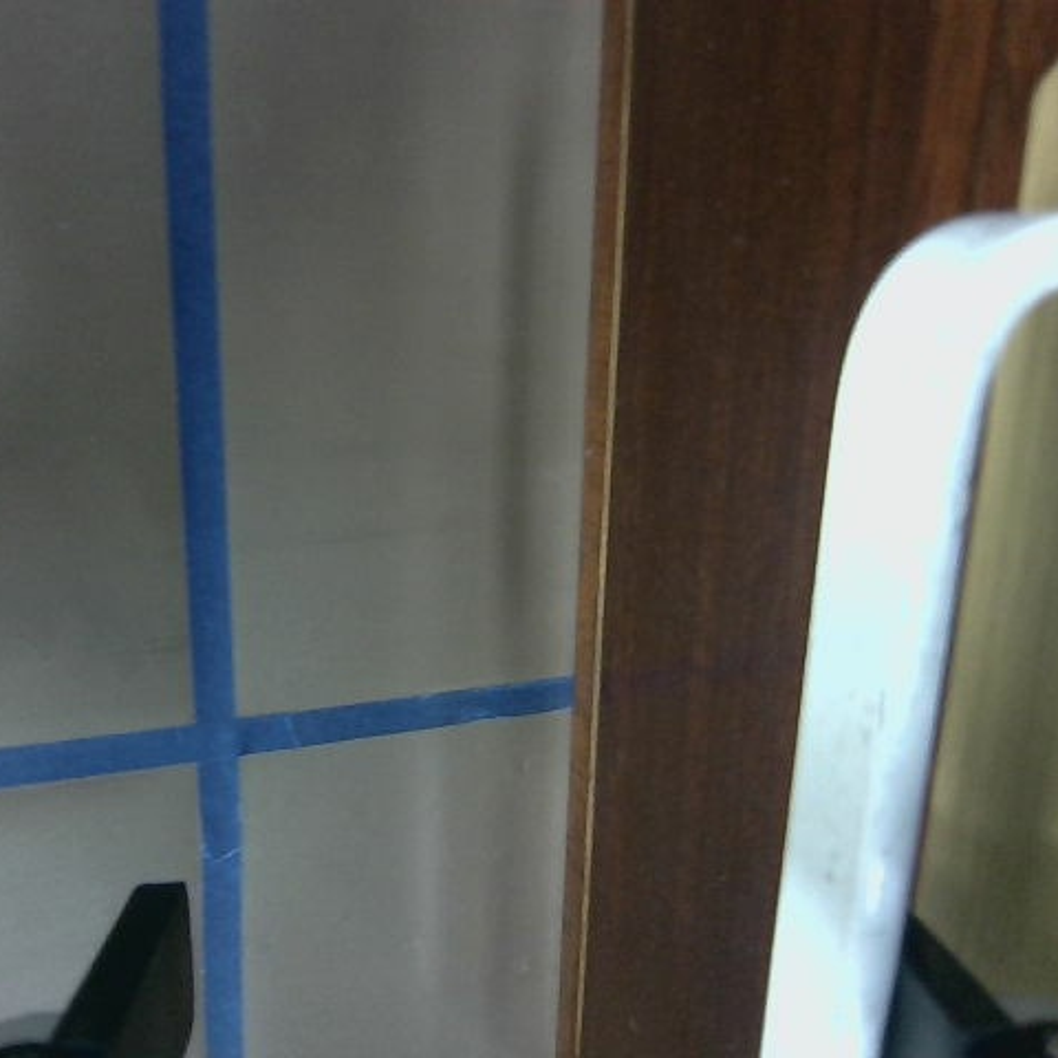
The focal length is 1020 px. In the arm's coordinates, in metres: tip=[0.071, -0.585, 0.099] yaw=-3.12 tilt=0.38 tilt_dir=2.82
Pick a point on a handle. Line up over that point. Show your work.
Handle: pixel (940, 318)
Where the gripper would land: (316, 669)
Gap right in the picture ≈ 0.038 m
Gap up in the picture ≈ 0.088 m
Picture right, in the arm's axes = (cos(yaw), sin(yaw)) = (cos(-3.12), sin(-3.12)) = (-1.000, -0.022)
Picture up, in the arm's axes = (-sin(yaw), cos(yaw)) = (0.022, -1.000)
Move = gap right * picture right + gap up * picture up = 0.038 * (-1.000, -0.022) + 0.088 * (0.022, -1.000) = (-0.036, -0.089) m
Goal = tip + move = (0.071, -0.585) + (-0.036, -0.089) = (0.035, -0.674) m
Length of the move = sqrt((-0.036)^2 + (-0.089)^2) = 0.096 m
Lined up already (within 0.02 m)? 0.096 >= 0.02, so no
